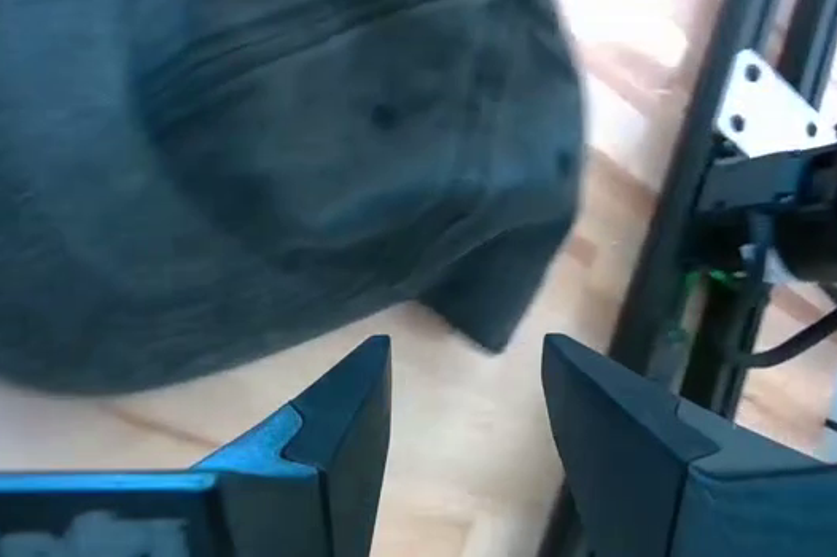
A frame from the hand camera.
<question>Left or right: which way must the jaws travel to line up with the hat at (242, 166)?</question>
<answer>With respect to the fingers, the hat at (242, 166) is located on the left.</answer>
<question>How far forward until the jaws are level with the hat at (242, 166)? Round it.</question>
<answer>The fingertips would draw level with the hat at (242, 166) after a forward move of 5 centimetres.</answer>
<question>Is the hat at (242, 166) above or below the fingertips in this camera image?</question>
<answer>The hat at (242, 166) appears above the fingertips in the camera image.</answer>
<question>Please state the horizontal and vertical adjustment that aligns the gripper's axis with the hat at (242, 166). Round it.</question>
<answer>Aligning the claw with the hat at (242, 166) in the tool frame takes 6 centimetres left and 3 centimetres up.</answer>
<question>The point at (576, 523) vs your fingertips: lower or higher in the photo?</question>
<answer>In the photo, the point at (576, 523) appears lower than the fingertips.</answer>
